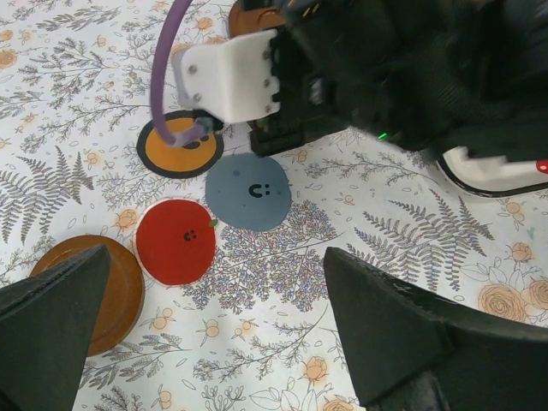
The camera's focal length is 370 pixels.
How far apart are the jaw tips and the brown coaster at pixel (x=121, y=307)? Tell me briefly.
=> 8.2 inches from the fingertips.
Approach-axis distance from fingertips to the grey-blue coaster at pixel (x=247, y=181), please. Tell me briefly.
=> Approx. 7.1 inches.
Is the red coaster at pixel (x=176, y=233) still farther away than 3 inches along the line the tool tip is pointing? (Y/N)
=> Y
